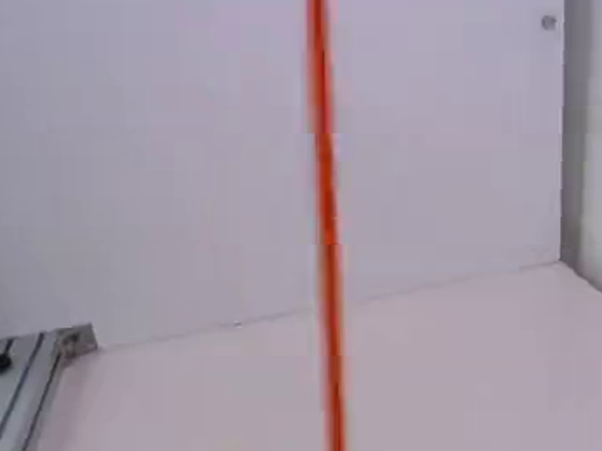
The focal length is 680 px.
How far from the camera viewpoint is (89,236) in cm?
80.7

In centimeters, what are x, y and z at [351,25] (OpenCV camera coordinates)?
(5.5, -21.7, 77.6)

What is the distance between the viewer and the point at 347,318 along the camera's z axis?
0.837 m

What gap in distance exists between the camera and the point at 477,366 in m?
0.699

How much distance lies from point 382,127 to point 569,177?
25.9 cm

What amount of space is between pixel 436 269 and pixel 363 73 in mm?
265

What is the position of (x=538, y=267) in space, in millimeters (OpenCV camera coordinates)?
(313, 57, 897)

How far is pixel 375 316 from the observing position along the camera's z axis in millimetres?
832

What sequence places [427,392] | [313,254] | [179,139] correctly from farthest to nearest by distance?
[313,254]
[179,139]
[427,392]

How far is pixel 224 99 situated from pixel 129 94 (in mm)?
104

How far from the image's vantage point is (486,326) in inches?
30.45

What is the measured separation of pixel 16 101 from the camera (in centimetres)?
74.9

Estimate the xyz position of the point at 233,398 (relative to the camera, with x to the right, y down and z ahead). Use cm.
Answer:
(-7.2, 18.3, 70.7)

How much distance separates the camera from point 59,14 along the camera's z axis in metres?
0.729

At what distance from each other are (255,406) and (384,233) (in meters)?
0.287

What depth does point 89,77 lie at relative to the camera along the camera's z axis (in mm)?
752

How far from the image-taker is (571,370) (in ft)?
2.199

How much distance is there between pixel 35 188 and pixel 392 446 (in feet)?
1.609

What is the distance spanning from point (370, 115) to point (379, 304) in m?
0.233

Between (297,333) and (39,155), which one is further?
(297,333)

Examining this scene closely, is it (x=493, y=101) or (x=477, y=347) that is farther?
(x=493, y=101)

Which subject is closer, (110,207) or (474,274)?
(110,207)

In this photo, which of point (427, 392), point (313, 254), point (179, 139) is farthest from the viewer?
point (313, 254)
